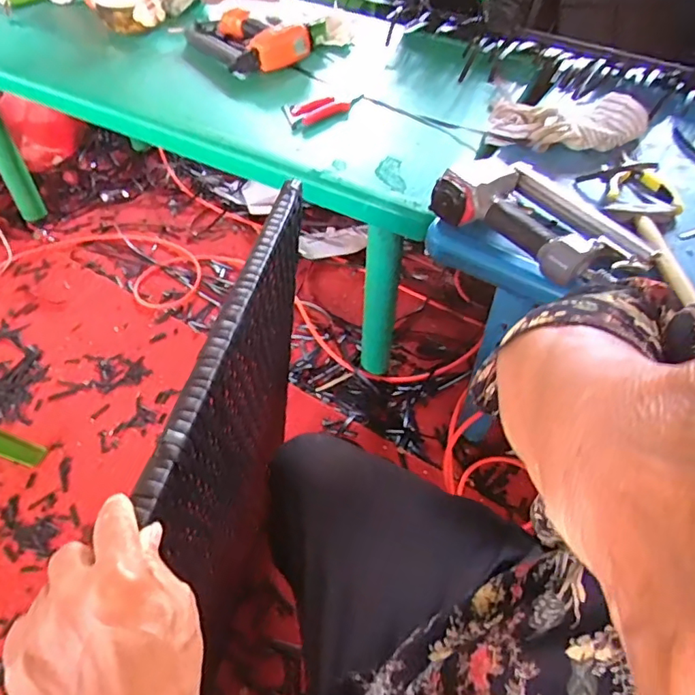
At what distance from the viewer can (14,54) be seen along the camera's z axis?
1071 mm

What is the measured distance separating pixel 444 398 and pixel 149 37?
95.9 cm

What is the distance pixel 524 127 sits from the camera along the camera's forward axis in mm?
811

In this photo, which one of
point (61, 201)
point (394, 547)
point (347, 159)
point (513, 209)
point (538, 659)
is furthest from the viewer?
point (61, 201)

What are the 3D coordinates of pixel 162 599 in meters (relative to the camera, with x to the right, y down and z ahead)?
(-0.086, 0.118, 0.250)

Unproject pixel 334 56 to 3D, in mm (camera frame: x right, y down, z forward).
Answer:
(-25, -579, 1068)

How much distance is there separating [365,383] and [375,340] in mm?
101

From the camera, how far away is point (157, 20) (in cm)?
109.8

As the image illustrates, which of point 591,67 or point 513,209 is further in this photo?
point 591,67

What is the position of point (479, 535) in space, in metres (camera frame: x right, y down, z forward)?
(0.123, 0.176, 0.501)

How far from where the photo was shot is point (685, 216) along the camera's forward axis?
0.71 metres

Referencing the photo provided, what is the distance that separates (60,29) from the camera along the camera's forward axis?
1171 millimetres

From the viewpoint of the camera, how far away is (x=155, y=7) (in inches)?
42.45

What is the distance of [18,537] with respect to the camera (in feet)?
3.02

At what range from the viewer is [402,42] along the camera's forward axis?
3.624ft

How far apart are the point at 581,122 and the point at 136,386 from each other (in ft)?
3.15

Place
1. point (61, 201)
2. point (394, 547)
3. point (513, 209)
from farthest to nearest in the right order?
1. point (61, 201)
2. point (513, 209)
3. point (394, 547)

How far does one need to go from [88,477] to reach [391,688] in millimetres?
810

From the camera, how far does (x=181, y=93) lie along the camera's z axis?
93.1 cm

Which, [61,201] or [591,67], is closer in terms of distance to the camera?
[591,67]

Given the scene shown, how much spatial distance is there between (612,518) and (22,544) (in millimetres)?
1048

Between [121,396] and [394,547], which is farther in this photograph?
[121,396]

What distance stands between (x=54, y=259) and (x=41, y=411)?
49.6cm
